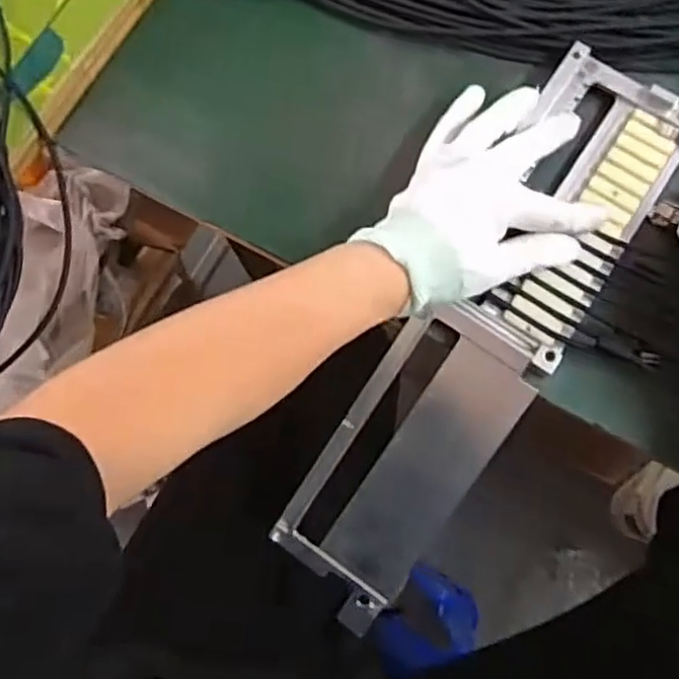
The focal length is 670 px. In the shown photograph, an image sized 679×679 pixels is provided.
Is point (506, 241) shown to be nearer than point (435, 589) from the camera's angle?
Yes

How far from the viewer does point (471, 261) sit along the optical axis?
372 mm

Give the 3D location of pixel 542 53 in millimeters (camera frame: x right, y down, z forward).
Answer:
(139, -195, 440)

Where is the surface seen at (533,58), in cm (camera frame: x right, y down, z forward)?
(13.3, -19.2, 44.1)

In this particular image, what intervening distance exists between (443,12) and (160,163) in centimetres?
22.2

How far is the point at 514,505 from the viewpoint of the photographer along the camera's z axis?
3.847ft

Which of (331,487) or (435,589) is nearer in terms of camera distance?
(331,487)

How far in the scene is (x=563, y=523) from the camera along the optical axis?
3.689 ft

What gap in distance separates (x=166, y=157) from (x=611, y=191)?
297mm

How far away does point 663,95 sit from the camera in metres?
0.421

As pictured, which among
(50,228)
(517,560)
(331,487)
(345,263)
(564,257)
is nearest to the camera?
(345,263)

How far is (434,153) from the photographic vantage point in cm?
41.2

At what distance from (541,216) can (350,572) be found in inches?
10.17

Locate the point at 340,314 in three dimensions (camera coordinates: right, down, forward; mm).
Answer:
(1, -14, 368)

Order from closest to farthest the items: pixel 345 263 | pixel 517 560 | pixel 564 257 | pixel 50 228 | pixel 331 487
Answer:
pixel 345 263 < pixel 564 257 < pixel 331 487 < pixel 50 228 < pixel 517 560

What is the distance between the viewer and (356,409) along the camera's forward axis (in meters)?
0.433

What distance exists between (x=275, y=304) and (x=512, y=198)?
0.153 m

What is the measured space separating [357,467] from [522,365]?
125 mm

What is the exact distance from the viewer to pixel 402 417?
1.393 ft

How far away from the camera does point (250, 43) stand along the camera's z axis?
0.457 meters

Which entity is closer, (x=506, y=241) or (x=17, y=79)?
(x=506, y=241)

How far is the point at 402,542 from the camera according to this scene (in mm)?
433

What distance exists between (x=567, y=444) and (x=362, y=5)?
86.5 cm
